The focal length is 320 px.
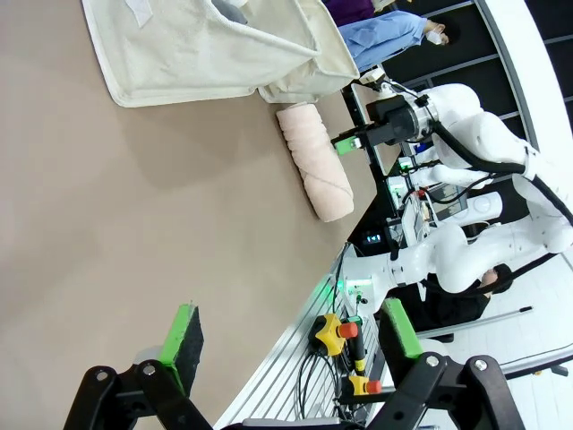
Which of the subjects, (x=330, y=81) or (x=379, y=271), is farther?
(x=379, y=271)

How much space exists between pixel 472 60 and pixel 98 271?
4.787 metres

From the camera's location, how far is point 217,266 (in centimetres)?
34.3

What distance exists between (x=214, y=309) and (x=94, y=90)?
24.9 cm

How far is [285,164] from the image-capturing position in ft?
1.779

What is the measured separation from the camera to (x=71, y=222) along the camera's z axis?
0.212 m

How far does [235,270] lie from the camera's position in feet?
1.204

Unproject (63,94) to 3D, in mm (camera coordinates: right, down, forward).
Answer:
(-194, -109, 221)

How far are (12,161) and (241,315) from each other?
0.917 ft

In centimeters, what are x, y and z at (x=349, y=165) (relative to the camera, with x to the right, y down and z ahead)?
(17.1, -14.8, 86.0)

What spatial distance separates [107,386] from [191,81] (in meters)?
0.295

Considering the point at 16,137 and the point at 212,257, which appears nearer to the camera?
the point at 16,137

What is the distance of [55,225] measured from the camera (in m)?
0.199

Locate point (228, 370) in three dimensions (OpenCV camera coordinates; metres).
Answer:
(-0.060, 0.158, 0.313)

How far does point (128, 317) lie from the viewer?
23.6 centimetres

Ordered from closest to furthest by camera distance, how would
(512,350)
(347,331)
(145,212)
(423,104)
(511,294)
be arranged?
(145,212) → (423,104) → (347,331) → (512,350) → (511,294)

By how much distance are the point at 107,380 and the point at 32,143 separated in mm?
209

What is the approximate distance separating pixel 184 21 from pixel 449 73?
15.236ft

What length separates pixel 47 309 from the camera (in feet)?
0.585

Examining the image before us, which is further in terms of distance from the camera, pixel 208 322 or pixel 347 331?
pixel 347 331

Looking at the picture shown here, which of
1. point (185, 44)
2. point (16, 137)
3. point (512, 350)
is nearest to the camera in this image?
point (16, 137)

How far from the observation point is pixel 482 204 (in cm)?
376.2

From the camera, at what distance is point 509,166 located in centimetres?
47.1
